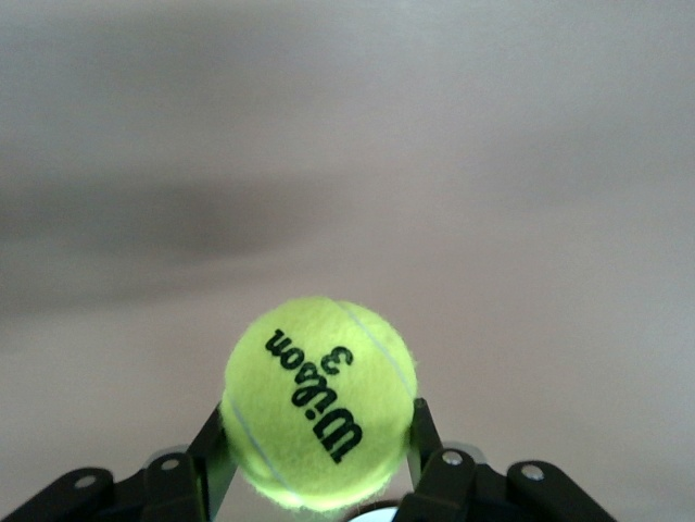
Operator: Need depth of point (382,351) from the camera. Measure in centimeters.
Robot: 13 centimetres
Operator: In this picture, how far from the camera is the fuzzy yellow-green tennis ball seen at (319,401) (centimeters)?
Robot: 12 centimetres
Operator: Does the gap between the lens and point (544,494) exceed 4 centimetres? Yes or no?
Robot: yes
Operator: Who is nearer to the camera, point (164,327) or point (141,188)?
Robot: point (141,188)
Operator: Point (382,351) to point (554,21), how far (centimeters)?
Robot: 28 centimetres
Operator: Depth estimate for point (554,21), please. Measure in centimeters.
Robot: 29 centimetres
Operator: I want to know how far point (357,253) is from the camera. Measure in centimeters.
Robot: 37 centimetres
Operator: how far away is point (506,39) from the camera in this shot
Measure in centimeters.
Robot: 29 centimetres
